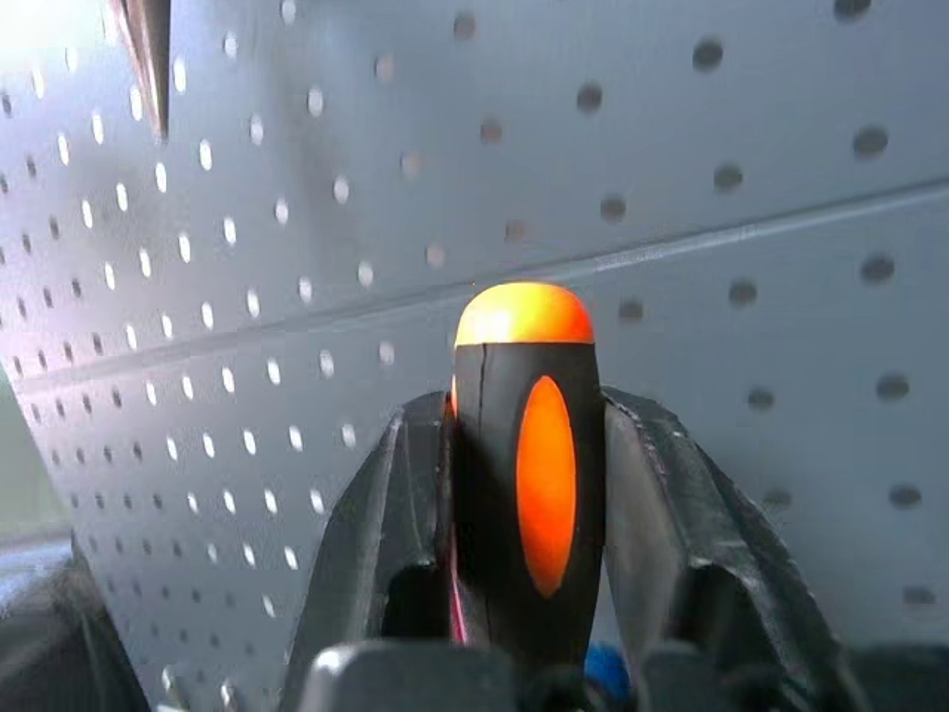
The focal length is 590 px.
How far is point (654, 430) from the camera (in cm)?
8.1
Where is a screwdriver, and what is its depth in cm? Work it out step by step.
Position in the image: (527, 462)
Edge pixels: (526, 665), (529, 284)
Apparent span = √((529 - 526)² + (665 - 284)²) = 381 px
Physical span ≈ 5.7 cm
Distance = focal length · physical span / apparent span = 590 · 5.7 / 381 = 8.8 cm
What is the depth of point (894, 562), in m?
0.129
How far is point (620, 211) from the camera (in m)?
0.137
